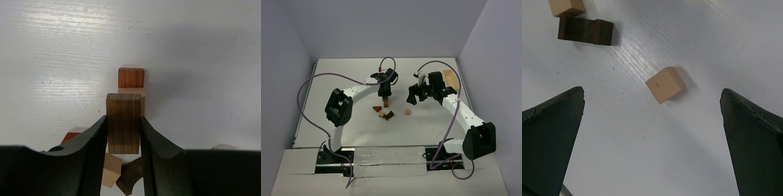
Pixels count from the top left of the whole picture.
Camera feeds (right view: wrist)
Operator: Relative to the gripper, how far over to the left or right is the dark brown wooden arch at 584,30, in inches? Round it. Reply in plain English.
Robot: The horizontal offset in the image from the tool tip to the dark brown wooden arch at 584,30 is 4 in to the left.
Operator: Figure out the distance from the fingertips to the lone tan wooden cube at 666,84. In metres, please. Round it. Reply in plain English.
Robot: The Euclidean distance from the gripper fingertips to the lone tan wooden cube at 666,84 is 0.12 m.
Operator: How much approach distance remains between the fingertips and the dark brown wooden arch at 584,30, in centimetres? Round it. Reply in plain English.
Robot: The forward distance from the fingertips along the gripper's axis to the dark brown wooden arch at 584,30 is 15 cm.
